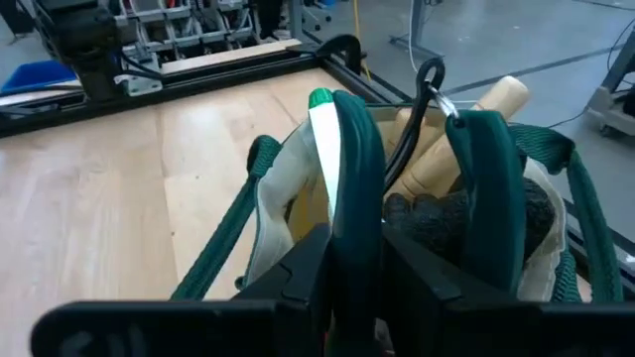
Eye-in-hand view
How much more forward travel do the fingers need to be level with the wooden tool handle at (429, 178)? Tell me briefly.
0.061 m forward.
distance left right from fingers to the wooden tool handle at (429, 178)? Tell me briefly.
Something like 0.047 m right.
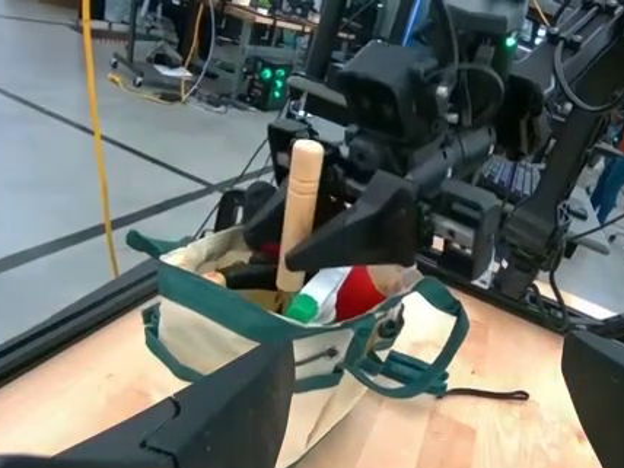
How much more forward travel do the fingers need to be level with the bag at (210, 321)? Tell me briefly.
0.113 m forward.
distance left right from fingers to the wooden handle at (308, 147)? Tell me briefly.
Something like 0.051 m left.
